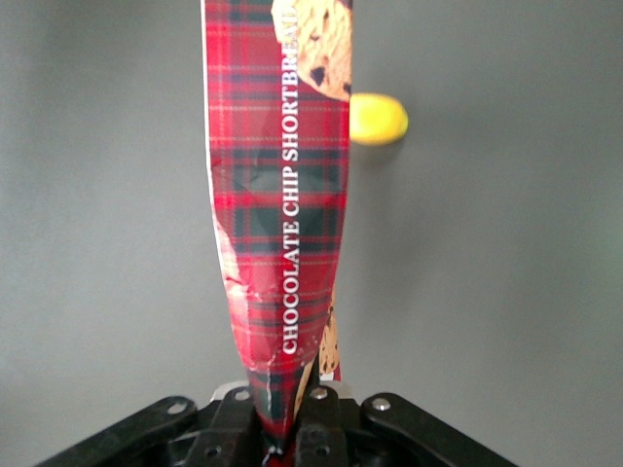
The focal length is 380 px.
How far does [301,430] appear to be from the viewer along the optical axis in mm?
93

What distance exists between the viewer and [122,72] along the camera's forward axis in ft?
1.459

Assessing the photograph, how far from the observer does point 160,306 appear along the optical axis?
48.3 cm

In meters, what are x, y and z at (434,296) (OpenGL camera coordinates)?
(0.159, -0.076, -0.499)

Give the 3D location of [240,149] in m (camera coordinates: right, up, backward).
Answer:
(-0.016, 0.020, -0.083)

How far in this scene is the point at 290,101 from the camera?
0.270ft

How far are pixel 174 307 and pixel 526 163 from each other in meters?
0.488

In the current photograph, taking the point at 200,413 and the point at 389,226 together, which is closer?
the point at 200,413

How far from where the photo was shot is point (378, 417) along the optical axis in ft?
0.340

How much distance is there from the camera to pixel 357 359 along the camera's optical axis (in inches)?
19.86

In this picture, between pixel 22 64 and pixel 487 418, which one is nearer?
pixel 22 64

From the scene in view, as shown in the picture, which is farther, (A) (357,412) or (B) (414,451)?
(A) (357,412)

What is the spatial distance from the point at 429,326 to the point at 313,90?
473 millimetres

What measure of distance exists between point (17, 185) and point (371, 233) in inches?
17.31

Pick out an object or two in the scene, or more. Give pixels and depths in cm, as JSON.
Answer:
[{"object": "red cookie box", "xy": [279, 224], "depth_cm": 8.6}]

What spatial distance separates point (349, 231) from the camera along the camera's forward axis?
48.4cm

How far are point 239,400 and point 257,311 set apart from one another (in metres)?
0.040

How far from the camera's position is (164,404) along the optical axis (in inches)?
4.31
